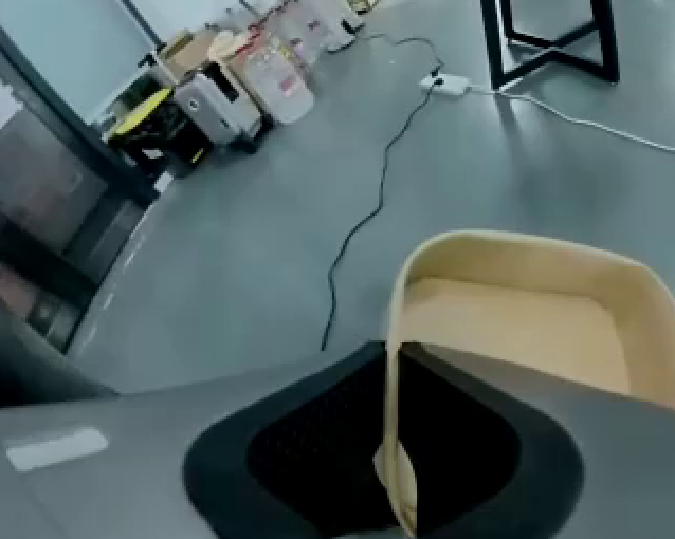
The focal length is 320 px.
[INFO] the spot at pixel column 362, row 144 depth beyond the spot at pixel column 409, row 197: 0.3 m.
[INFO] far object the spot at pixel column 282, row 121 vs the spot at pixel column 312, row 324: The spot at pixel column 282, row 121.
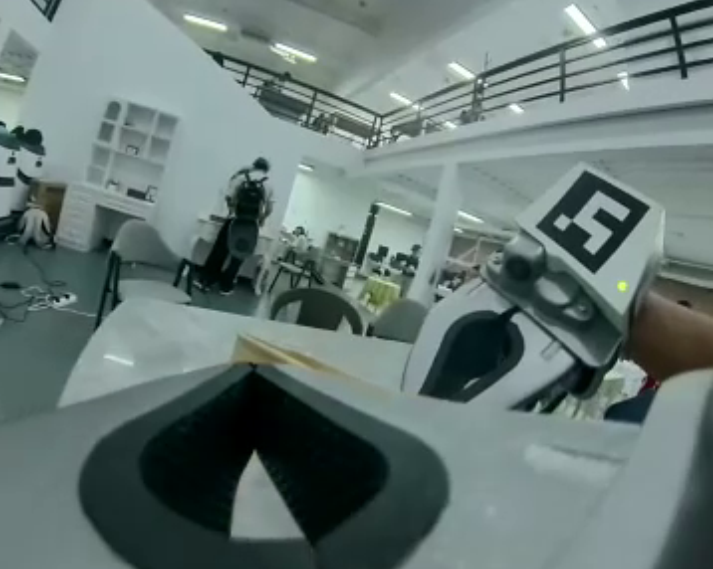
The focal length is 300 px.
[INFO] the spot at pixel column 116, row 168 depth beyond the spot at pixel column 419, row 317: 0.5 m.
